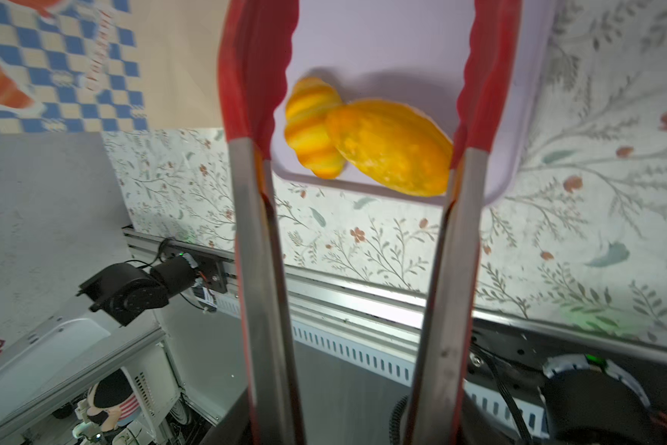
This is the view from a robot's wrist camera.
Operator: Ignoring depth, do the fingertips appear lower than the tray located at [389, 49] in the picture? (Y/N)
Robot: Y
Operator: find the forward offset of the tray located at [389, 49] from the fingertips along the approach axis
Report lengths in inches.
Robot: 8 in
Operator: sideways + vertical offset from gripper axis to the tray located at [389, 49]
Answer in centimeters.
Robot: 3 cm right / 11 cm up
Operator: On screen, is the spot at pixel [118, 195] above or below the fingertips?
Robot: above
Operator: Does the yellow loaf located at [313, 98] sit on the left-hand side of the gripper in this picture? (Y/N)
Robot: Y
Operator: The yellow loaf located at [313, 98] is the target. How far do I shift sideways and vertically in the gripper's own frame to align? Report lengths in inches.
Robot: 1 in left / 3 in up
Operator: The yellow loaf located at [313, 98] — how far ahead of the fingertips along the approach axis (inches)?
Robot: 8 in
